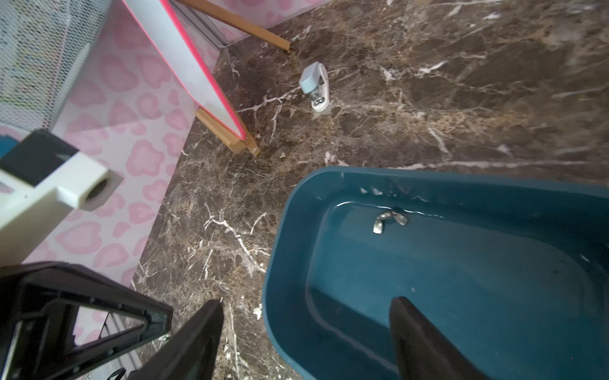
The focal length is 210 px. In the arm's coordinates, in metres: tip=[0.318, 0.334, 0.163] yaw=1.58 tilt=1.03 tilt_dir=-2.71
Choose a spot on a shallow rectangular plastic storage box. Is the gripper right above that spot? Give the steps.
Shallow rectangular plastic storage box: pixel (495, 257)
Where the gripper would land: (388, 304)
Gap right in the image ≈ 0.089 m
Gap up in the image ≈ 0.033 m
Image right, in the arm's axes = (cos(yaw), sin(yaw)) = (cos(1.58), sin(1.58)) = (-0.009, 1.000)
Image up, in the arm's axes = (-sin(yaw), cos(yaw)) = (-1.000, -0.009)
Move = gap right * image right + gap up * image up = 0.089 * (-0.009, 1.000) + 0.033 * (-1.000, -0.009) = (-0.034, 0.089) m
New position = tip + move = (0.318, 0.334) + (-0.034, 0.089) = (0.284, 0.423) m
Distance to move = sqrt((-0.034)^2 + 0.089^2) = 0.095 m
Lined up (within 0.02 m)? 0.095 >= 0.02, so no
